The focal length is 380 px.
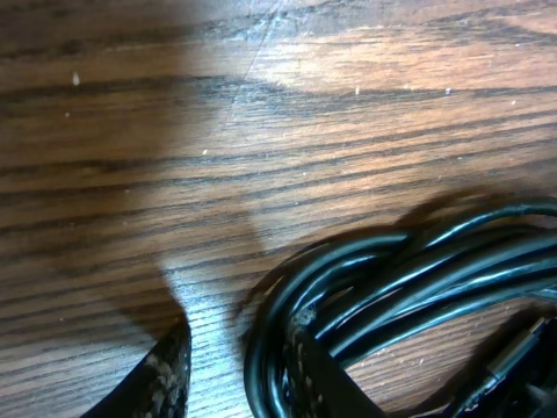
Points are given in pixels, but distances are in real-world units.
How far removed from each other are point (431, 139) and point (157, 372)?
8.0 cm

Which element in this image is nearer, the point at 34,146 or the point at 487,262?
the point at 34,146

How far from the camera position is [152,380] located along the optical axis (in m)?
0.06

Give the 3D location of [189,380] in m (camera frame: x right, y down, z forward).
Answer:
(-0.022, 0.043, 0.093)

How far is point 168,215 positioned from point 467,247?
79 millimetres

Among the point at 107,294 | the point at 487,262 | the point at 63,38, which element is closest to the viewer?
the point at 63,38

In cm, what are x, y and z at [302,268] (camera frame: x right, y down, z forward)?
(0.6, 1.5, 9.6)

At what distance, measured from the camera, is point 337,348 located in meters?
0.10

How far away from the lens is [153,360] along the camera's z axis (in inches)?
2.76

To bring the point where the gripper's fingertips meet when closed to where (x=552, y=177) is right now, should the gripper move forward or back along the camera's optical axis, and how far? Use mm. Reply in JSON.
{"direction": "forward", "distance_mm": 23}

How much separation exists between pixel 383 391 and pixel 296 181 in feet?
0.31

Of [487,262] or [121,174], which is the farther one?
[487,262]

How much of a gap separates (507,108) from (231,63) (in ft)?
0.24

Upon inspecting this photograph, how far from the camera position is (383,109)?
8.6 cm

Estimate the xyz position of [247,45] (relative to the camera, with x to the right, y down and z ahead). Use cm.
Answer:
(-0.6, -3.0, 6.9)

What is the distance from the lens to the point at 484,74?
0.09 m

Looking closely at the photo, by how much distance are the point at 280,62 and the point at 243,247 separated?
41mm

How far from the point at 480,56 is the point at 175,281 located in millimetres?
86

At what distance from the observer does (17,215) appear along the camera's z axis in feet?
0.22

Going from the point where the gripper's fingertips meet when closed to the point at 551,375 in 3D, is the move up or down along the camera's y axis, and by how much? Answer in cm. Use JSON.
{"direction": "down", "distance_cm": 2.8}

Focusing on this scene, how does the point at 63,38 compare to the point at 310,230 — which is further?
the point at 310,230

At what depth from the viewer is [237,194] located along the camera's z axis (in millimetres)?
82

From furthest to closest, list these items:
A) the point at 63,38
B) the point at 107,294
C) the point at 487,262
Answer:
the point at 487,262 → the point at 107,294 → the point at 63,38

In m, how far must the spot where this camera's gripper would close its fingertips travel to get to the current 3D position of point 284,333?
0.01

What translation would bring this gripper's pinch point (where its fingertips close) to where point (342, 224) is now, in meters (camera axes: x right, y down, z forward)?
(0.025, -0.030, 0.002)

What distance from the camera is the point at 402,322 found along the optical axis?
0.11 m

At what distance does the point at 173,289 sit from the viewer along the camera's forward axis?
0.283 feet
